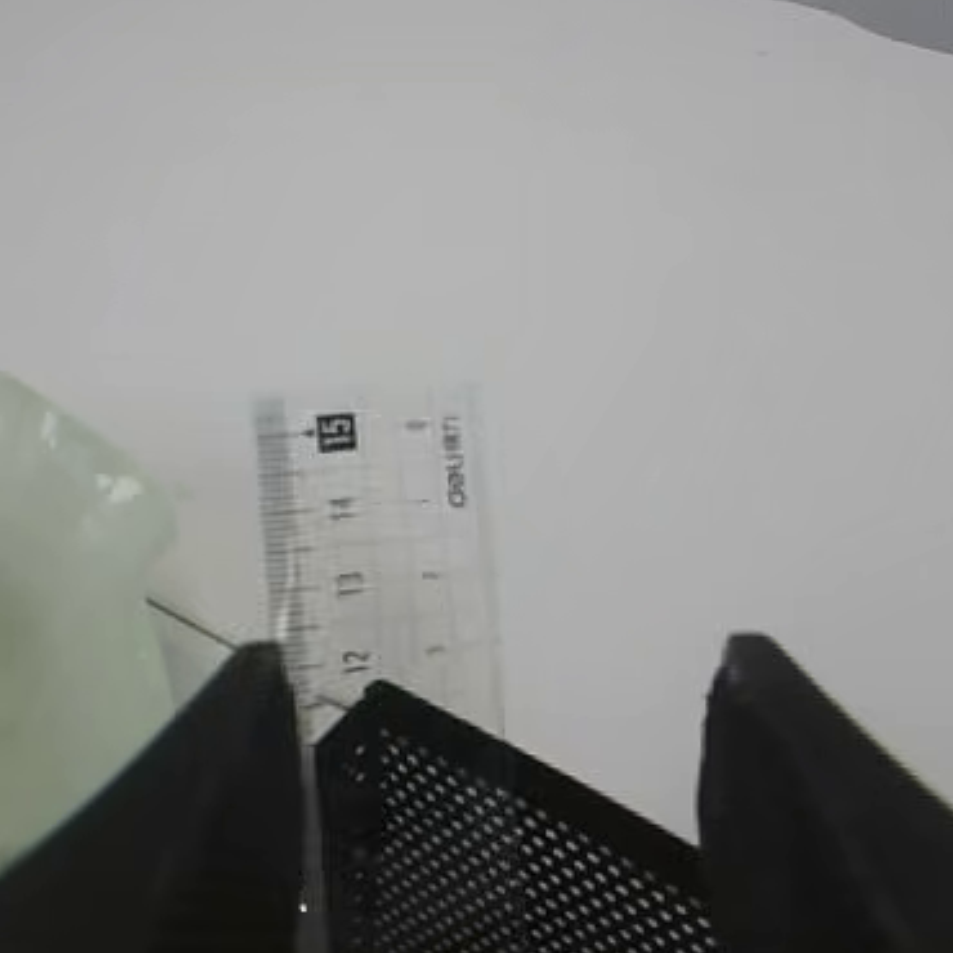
To point right at the ruler, I need to shift 0.6 in left and 0.0 in up.
Along the camera's viewing axis, the ruler is 6.2 in out.
